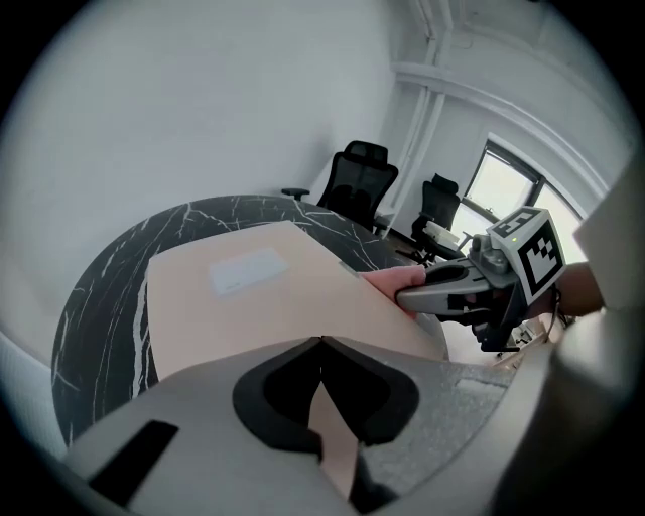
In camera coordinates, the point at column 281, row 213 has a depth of 43.8 centimetres.
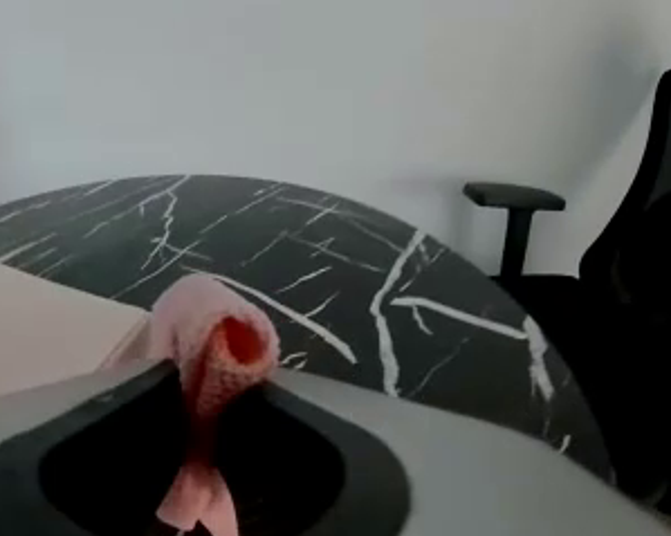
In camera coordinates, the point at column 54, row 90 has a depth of 59.7 centimetres.
